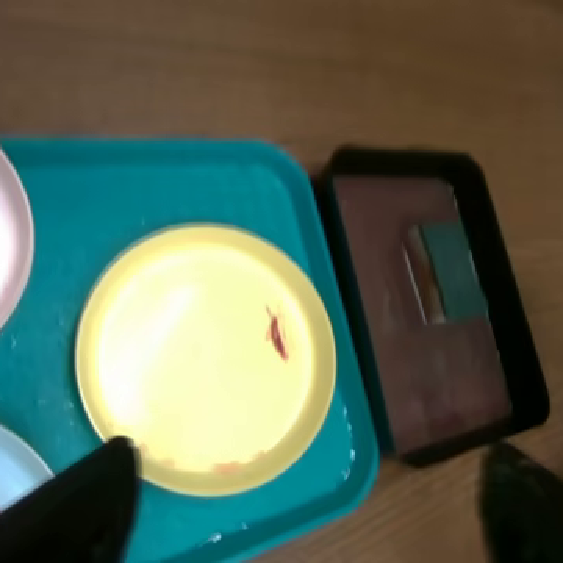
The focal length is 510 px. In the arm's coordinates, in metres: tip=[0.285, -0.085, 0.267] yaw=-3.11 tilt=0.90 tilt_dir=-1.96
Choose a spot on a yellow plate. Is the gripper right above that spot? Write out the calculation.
Yellow plate: pixel (205, 358)
Spot straight below the gripper: (111, 460)
Error right in the picture ≈ 0.055 m
Error up in the picture ≈ 0.070 m
Picture right, in the arm's axes = (cos(yaw), sin(yaw)) = (cos(-3.11), sin(-3.11)) = (-1.000, -0.032)
Picture up, in the arm's axes = (-sin(yaw), cos(yaw)) = (0.032, -1.000)
Move = error right * picture right + error up * picture up = 0.055 * (-1.000, -0.032) + 0.070 * (0.032, -1.000) = (-0.053, -0.072) m
Goal = tip + move = (0.285, -0.085) + (-0.053, -0.072) = (0.232, -0.157) m
Length of the move = sqrt((-0.053)^2 + (-0.072)^2) = 0.089 m
Lined up (within 0.02 m)? 0.089 >= 0.02, so no
